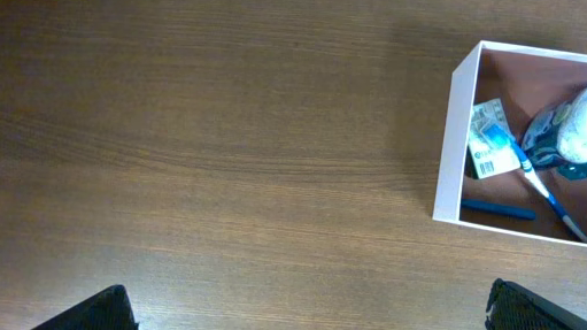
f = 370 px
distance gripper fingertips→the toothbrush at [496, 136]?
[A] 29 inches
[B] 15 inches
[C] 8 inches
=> B
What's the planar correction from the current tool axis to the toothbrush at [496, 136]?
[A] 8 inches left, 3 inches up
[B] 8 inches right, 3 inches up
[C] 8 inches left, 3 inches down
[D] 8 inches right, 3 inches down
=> D
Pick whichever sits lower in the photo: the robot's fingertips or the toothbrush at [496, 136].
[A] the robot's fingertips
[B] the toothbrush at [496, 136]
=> A
